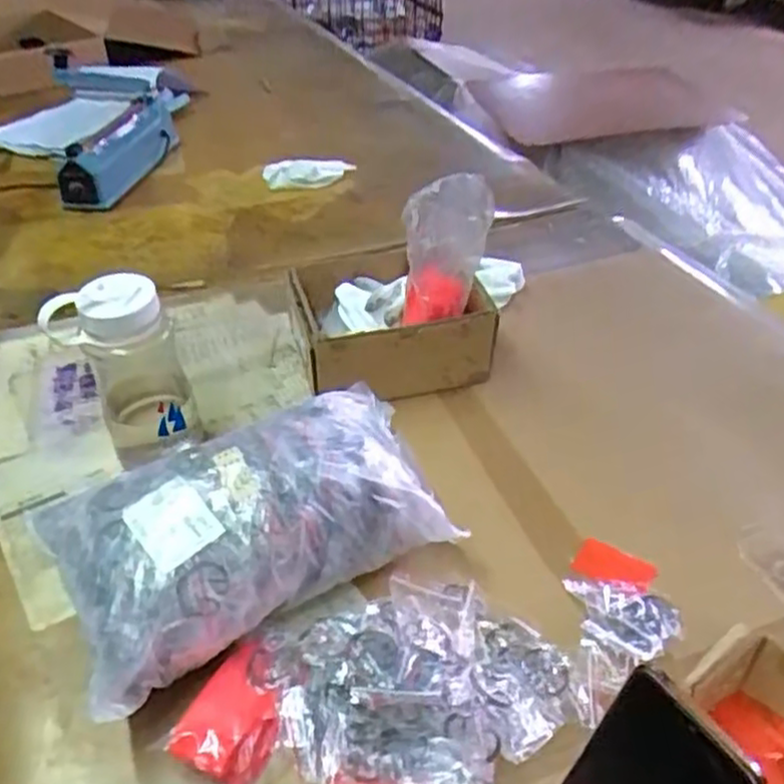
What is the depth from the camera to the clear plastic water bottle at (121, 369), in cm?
67.8
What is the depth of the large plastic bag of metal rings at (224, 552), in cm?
60.4
